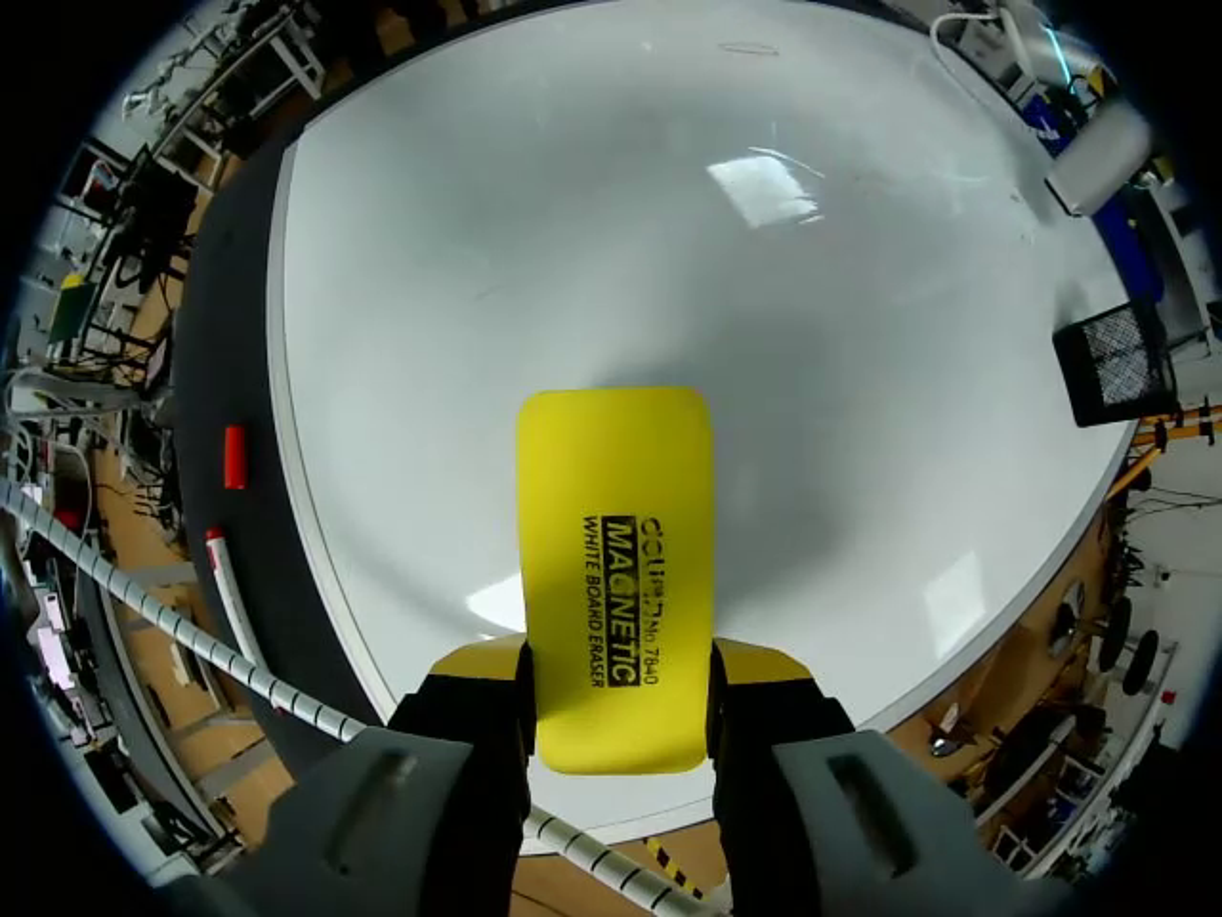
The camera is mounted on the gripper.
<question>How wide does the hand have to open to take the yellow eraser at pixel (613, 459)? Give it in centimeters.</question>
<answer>My estimate is 4.3 cm.</answer>
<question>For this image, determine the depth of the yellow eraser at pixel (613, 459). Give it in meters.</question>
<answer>That's 0.090 m.</answer>
